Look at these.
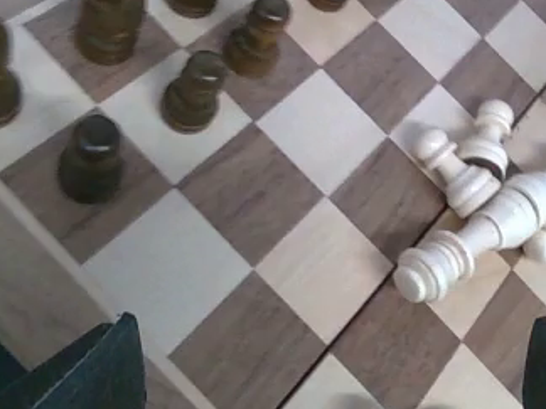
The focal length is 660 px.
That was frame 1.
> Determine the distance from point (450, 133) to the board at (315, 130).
4.8 centimeters.
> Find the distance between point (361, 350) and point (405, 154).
6.2 centimeters.
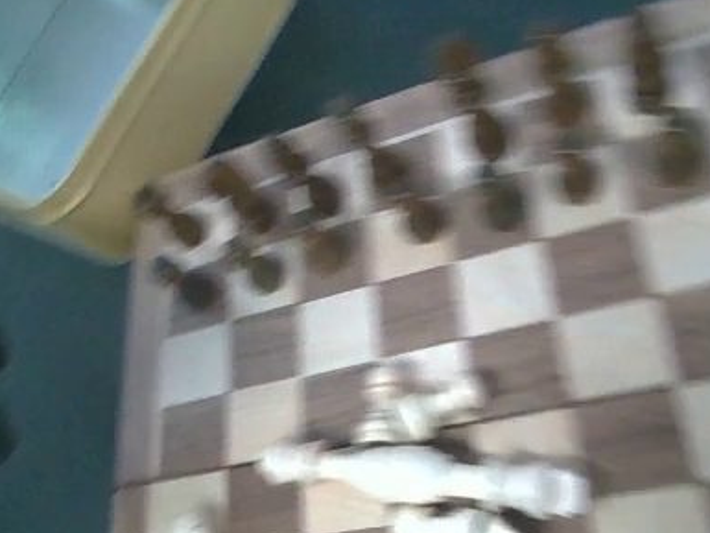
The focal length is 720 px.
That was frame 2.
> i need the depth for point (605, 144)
24.9 centimeters.
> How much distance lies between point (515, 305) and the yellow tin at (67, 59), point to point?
36.0 centimeters.
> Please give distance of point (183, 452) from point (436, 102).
16.6 centimeters.
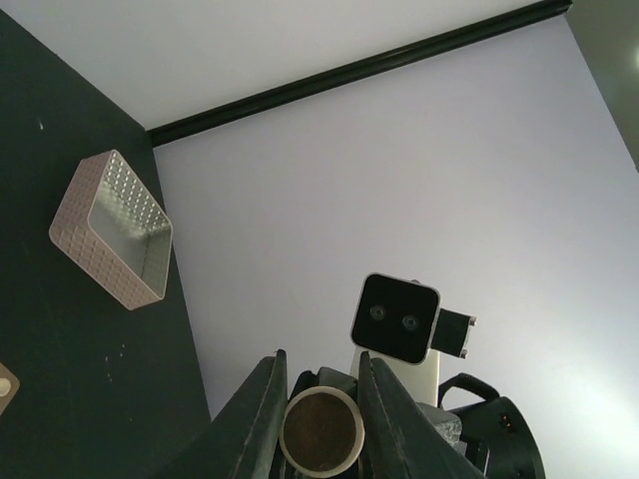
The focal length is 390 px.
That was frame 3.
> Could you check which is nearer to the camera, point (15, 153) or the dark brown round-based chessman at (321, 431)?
The dark brown round-based chessman at (321, 431).
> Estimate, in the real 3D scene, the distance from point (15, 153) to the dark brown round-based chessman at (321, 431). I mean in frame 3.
52.6 centimeters.
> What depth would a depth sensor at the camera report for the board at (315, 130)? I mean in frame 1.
19.5 centimeters.
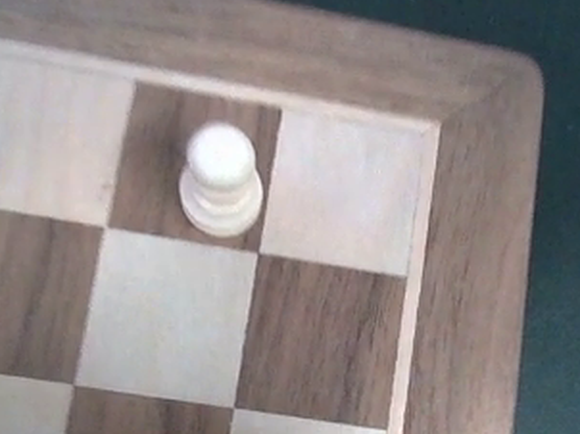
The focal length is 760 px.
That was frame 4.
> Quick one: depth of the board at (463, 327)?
14.8 centimeters.
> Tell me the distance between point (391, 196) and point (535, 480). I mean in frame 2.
12.5 centimeters.
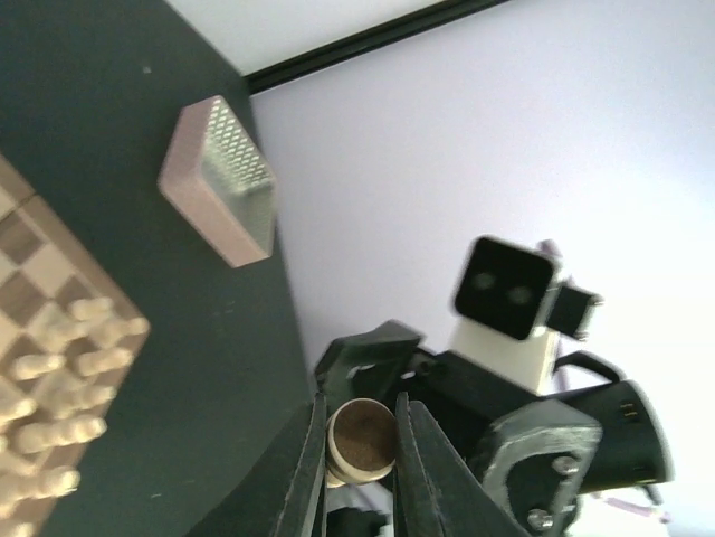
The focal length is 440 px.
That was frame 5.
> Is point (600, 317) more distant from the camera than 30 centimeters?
Yes.
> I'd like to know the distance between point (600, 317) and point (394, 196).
41.2 centimeters.
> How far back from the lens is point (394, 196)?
82.1 centimeters.
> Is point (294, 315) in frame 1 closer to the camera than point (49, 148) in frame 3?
Yes.
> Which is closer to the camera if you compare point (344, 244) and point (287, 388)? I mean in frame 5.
Point (287, 388).
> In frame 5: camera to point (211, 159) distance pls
63.5 centimeters.
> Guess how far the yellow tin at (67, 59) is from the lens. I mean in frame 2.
47.1 centimeters.
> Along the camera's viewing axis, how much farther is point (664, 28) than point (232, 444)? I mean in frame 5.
21.6 centimeters.
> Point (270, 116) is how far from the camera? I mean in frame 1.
19.2 centimeters.
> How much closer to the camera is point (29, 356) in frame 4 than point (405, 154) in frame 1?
6.2 centimeters.
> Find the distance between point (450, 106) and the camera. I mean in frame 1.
21.4 centimeters.
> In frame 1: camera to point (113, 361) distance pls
8.8 centimeters.
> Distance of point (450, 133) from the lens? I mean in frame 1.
21.1 centimeters.
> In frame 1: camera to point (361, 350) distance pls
17.9 centimeters.
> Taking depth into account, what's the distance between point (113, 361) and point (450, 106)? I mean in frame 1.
15.8 centimeters.
